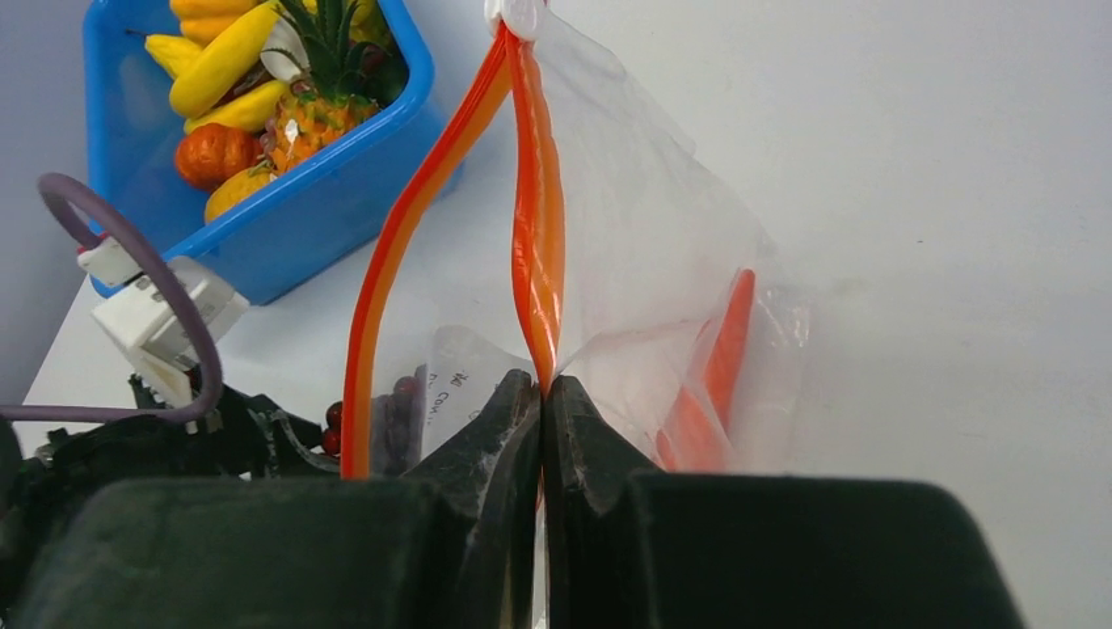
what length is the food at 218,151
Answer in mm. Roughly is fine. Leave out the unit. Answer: 75
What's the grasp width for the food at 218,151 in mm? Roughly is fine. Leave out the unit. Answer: 52
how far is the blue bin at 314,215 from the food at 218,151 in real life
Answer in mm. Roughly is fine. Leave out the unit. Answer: 166
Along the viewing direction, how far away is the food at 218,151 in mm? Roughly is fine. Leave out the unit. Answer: 517
